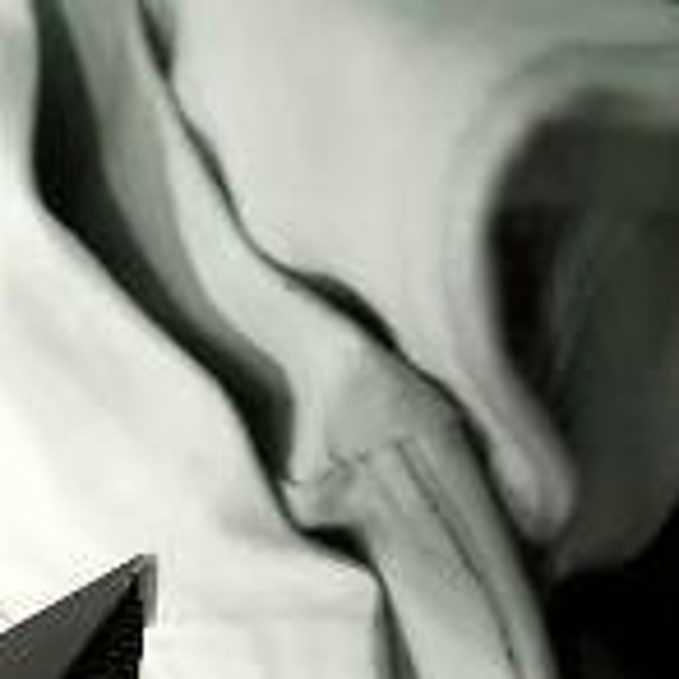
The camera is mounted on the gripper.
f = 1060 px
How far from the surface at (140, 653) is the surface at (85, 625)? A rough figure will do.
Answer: 2 centimetres
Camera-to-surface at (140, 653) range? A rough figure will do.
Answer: 15 centimetres
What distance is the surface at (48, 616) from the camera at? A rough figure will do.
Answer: 13 centimetres
